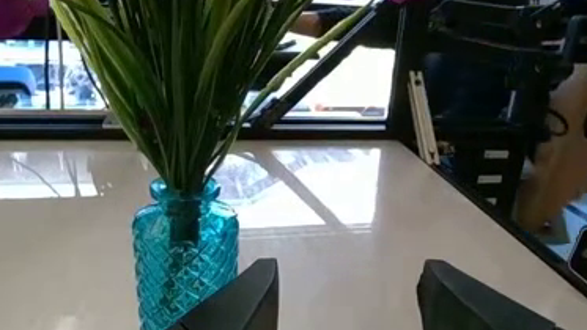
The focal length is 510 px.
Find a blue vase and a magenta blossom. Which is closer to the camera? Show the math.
Blue vase: pixel (184, 228), depth: about 25.4 cm
Magenta blossom: pixel (10, 3), depth: about 17.1 cm
Depths: 17.1 < 25.4
Answer: magenta blossom
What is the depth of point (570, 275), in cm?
46.2
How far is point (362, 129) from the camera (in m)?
0.819
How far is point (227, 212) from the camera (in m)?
0.271
